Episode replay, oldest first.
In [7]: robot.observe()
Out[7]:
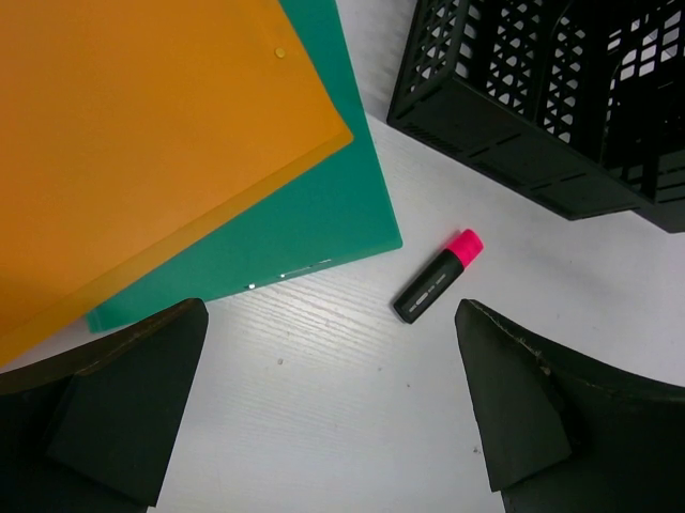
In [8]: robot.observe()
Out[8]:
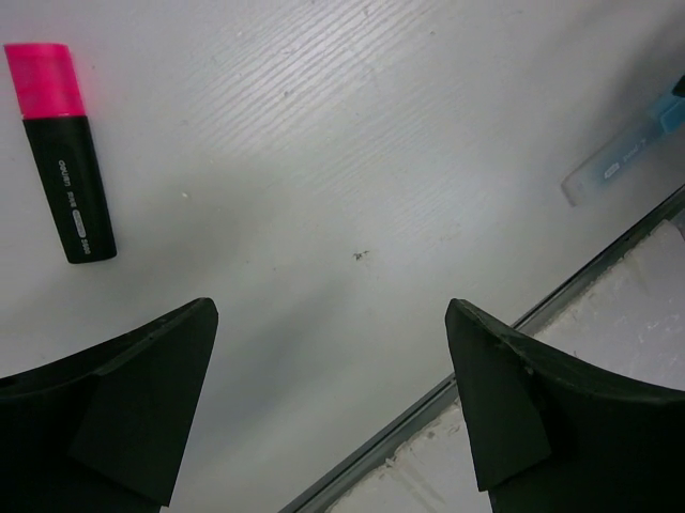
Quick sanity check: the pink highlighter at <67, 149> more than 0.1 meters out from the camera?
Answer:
yes
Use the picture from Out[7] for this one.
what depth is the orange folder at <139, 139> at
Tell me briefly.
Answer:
About 0.27 meters from the camera.
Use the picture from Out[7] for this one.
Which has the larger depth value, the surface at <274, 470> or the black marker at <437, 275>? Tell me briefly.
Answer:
Probably the black marker at <437, 275>.
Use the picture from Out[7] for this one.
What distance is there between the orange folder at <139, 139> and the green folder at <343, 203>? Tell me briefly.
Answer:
~0.15 meters
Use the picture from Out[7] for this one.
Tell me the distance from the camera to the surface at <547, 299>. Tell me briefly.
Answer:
Around 0.43 meters.
